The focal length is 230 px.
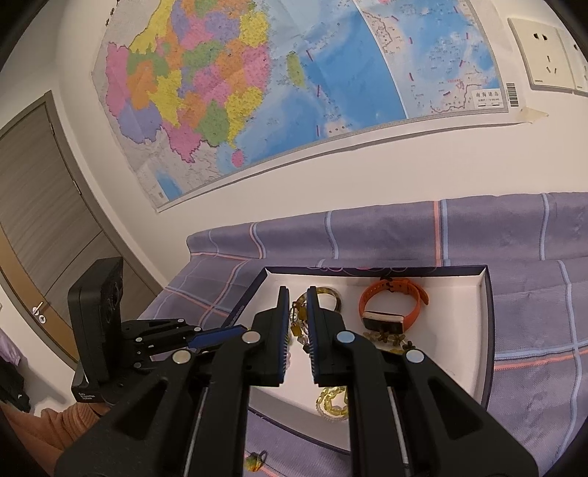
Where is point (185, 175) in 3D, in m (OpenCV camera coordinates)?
(-0.266, -0.148, 0.480)

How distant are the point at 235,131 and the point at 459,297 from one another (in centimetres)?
39.1

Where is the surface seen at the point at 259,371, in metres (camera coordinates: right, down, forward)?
(-0.012, 0.045, 0.065)

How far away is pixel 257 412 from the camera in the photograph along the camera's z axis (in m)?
0.159

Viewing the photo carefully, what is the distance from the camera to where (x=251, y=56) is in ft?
0.761

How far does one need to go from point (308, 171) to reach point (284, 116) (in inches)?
3.62

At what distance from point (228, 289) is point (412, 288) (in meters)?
0.303

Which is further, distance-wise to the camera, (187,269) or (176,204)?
(176,204)

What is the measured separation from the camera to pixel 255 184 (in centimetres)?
40.3

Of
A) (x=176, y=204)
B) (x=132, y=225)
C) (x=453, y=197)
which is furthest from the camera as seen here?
(x=132, y=225)

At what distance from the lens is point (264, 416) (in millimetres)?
153

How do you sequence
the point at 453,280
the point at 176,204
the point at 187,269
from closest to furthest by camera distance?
1. the point at 453,280
2. the point at 187,269
3. the point at 176,204

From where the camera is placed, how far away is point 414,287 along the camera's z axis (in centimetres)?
20.7

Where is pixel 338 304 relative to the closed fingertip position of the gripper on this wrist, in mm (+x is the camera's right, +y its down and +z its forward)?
(48, 42, 122)

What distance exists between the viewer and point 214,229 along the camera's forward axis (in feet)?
1.814

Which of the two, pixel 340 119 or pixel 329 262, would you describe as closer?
pixel 340 119

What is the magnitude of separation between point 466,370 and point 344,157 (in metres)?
0.288

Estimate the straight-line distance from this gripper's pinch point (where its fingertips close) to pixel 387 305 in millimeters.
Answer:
143

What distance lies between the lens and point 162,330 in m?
0.186

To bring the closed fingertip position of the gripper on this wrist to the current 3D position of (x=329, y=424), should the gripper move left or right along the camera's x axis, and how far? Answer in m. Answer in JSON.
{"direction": "right", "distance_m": 0.029}

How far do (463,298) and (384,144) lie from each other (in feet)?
0.666

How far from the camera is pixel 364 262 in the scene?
1.064ft

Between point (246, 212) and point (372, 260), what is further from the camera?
point (246, 212)

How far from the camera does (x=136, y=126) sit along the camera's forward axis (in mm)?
446

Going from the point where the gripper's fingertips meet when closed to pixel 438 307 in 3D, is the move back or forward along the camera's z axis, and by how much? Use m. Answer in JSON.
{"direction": "forward", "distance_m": 0.061}

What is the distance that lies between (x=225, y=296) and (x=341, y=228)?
9.01 inches

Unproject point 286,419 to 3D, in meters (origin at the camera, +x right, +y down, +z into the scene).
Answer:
(-0.009, 0.177, 0.165)
